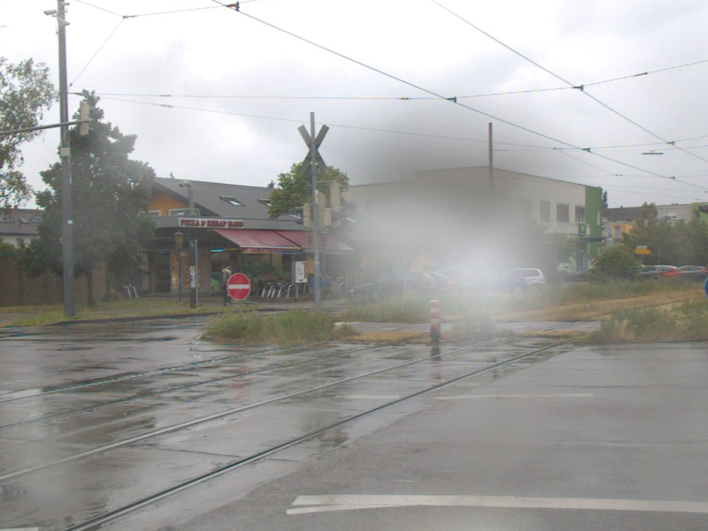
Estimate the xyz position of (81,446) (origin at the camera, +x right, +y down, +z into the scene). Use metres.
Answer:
(-2.41, 1.53, 8.09)

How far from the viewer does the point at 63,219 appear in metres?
37.3

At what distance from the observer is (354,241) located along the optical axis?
2203 inches

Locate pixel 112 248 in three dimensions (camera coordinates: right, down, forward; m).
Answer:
(-9.93, -0.66, 37.60)

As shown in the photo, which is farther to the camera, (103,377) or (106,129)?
(106,129)

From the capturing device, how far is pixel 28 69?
38386mm

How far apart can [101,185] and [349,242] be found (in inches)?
807

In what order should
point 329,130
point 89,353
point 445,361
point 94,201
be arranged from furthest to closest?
point 94,201, point 329,130, point 445,361, point 89,353

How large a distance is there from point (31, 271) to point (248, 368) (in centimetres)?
2065

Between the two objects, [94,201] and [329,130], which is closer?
[329,130]

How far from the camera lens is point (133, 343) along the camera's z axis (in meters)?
18.4

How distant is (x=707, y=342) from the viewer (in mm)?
17473

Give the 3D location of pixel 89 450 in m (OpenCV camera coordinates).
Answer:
(-2.31, 1.54, 7.98)

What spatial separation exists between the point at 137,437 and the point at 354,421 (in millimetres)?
2120

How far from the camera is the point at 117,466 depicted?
7.23 meters

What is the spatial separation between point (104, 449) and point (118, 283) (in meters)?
34.9

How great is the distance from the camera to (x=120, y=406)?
10535 millimetres

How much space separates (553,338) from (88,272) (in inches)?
1002

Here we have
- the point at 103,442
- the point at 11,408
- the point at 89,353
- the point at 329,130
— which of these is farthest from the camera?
the point at 329,130

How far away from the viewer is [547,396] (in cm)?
1015

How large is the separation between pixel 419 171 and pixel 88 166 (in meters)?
44.1

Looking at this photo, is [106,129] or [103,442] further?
[106,129]

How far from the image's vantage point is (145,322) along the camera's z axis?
31.9 meters
